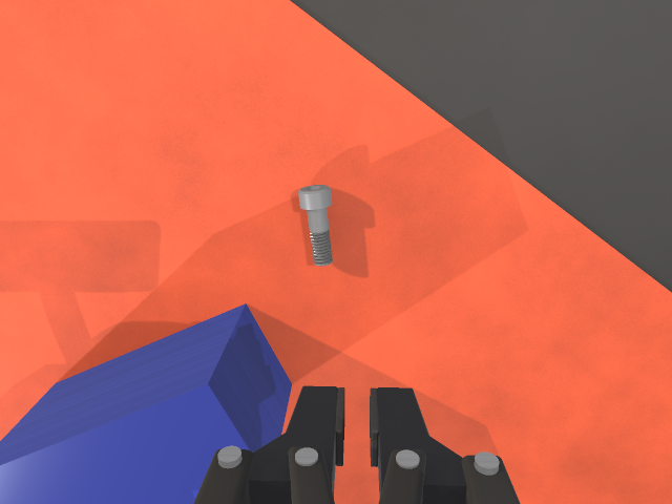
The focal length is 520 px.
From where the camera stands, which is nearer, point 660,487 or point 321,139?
point 321,139

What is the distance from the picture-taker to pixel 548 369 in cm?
28.5

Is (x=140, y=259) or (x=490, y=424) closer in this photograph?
(x=140, y=259)

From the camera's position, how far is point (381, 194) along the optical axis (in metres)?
0.256

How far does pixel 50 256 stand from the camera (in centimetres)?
27.5

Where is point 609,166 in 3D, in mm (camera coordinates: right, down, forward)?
(130, -41, 247)

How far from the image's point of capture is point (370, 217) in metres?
0.260

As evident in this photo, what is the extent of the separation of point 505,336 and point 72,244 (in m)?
0.234

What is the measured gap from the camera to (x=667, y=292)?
0.875ft

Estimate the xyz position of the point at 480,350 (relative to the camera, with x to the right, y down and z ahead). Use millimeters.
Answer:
(79, 53, 283)

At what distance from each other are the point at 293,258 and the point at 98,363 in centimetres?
13.2

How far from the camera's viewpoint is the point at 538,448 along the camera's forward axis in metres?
0.304

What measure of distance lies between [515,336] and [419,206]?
9.0 cm

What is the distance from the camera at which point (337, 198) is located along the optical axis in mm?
257

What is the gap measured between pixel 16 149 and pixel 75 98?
0.042 m

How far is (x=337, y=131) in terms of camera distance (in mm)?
246

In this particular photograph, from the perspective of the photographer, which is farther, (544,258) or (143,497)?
(544,258)
